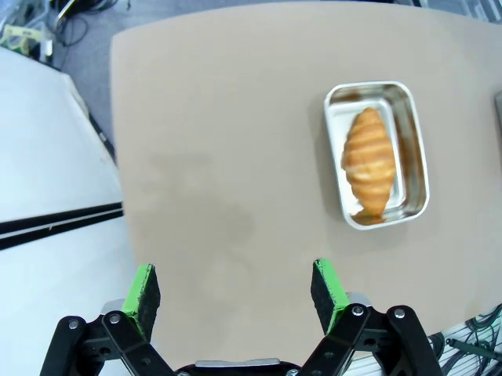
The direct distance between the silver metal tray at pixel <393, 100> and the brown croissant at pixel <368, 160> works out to 10.5 centimeters.
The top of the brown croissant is 4.5 centimeters above the tabletop.
